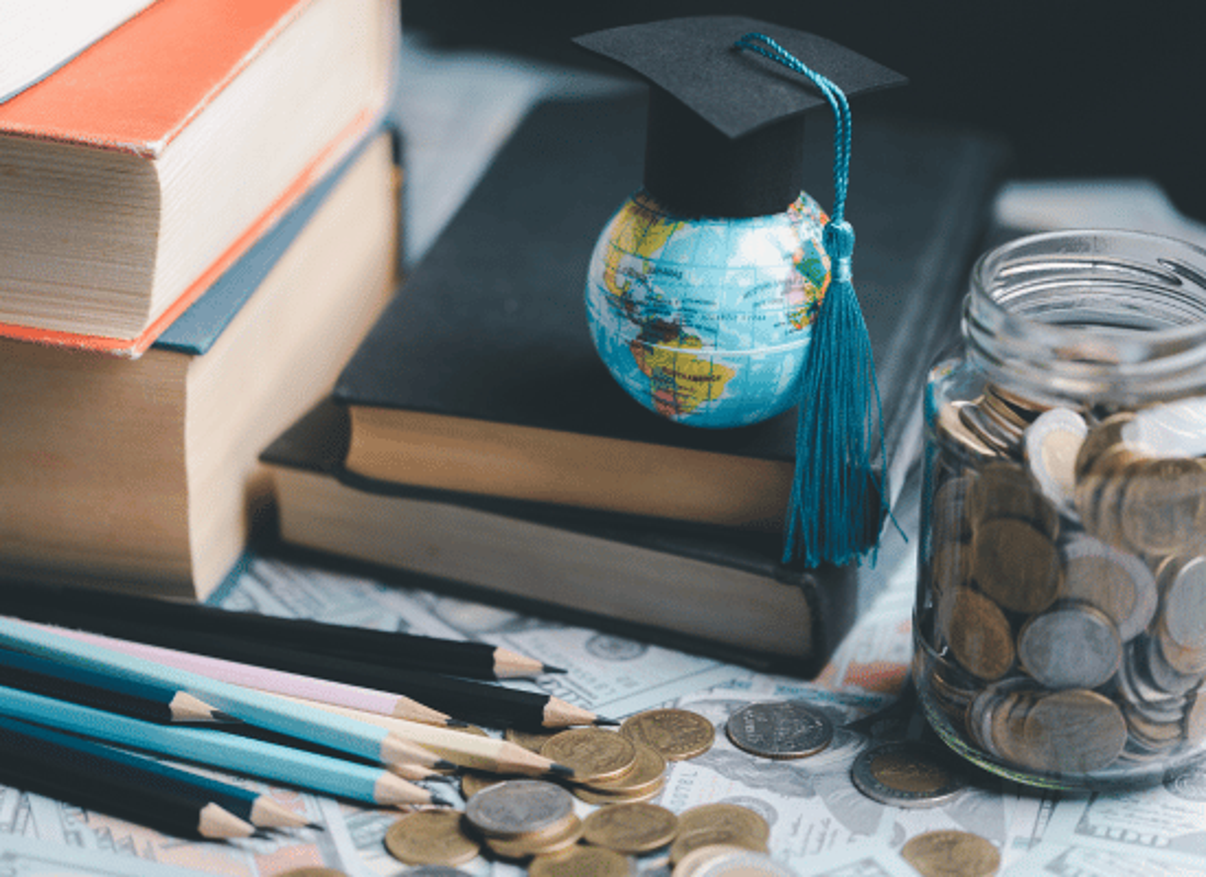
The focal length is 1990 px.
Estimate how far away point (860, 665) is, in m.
0.493
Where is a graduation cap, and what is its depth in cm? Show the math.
Position in the image: (759, 174)
Edges: (711, 16), (869, 547)
Apparent size = √((869 − 711)² + (547 − 16)²) = 554 px
Physical size ≈ 12.9 cm
Depth = focal length × physical size ÷ apparent size = 1990 × 12.9 ÷ 554 = 46.3 cm
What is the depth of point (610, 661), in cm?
49.6
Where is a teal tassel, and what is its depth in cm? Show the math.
Position in the image: (834, 384)
Edges: (816, 73), (843, 560)
Apparent size = √((843 − 816)² + (560 − 73)²) = 488 px
Physical size ≈ 11.5 cm
Depth = focal length × physical size ÷ apparent size = 1990 × 11.5 ÷ 488 = 46.9 cm
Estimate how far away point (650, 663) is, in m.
0.495
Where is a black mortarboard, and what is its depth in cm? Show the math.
Position in the image: (729, 108)
Edges: (579, 42), (904, 82)
Apparent size = √((904 − 579)² + (82 − 42)²) = 327 px
Physical size ≈ 7.5 cm
Depth = focal length × physical size ÷ apparent size = 1990 × 7.5 ÷ 327 = 45.6 cm
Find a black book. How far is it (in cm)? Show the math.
Position in the image: (575, 426)
Edges: (286, 525), (970, 262)
Apparent size = √((970 − 286)² + (525 − 262)²) = 733 px
Physical size ≈ 19.1 cm
Depth = focal length × physical size ÷ apparent size = 1990 × 19.1 ÷ 733 = 51.9 cm
